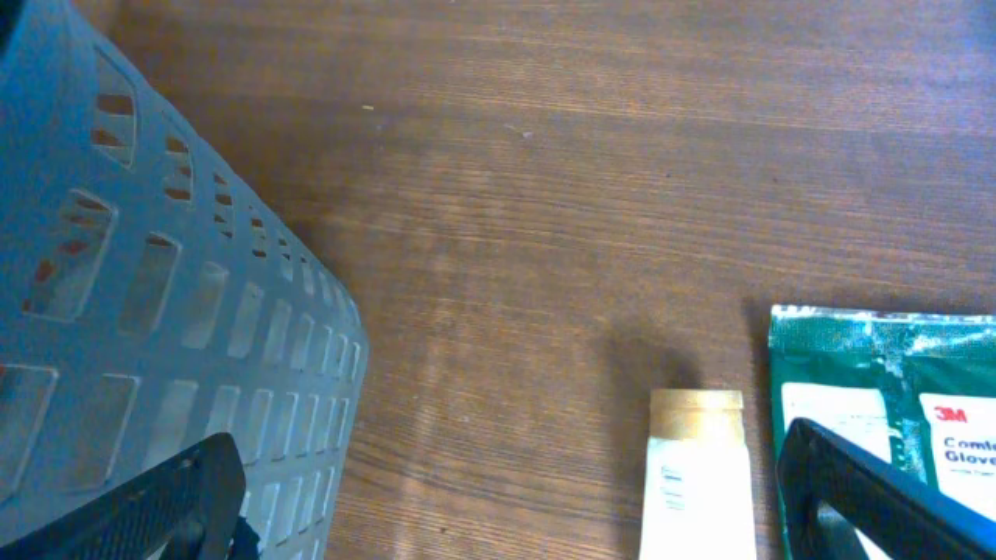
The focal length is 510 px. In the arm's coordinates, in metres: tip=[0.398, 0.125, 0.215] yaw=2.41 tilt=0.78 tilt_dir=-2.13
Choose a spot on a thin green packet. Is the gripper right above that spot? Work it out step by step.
Thin green packet: at (883, 374)
Where the gripper would land: (555, 450)
Error right in the picture ≈ 0.184 m
Error up in the picture ≈ 0.043 m
Picture right, in the arm's axes = (cos(yaw), sin(yaw)) = (cos(2.41), sin(2.41)) = (-0.744, 0.668)
Picture up, in the arm's axes = (-sin(yaw), cos(yaw)) = (-0.668, -0.744)
Move = error right × picture right + error up × picture up = 0.184 × (-0.744, 0.668) + 0.043 × (-0.668, -0.744) = (-0.166, 0.091) m
Goal = tip + move = (0.398, 0.125) + (-0.166, 0.091) = (0.232, 0.216) m
Distance to move = √((-0.166)² + 0.091²) = 0.189 m
Lined up (within 0.02 m)? 0.189 ≥ 0.02, so no
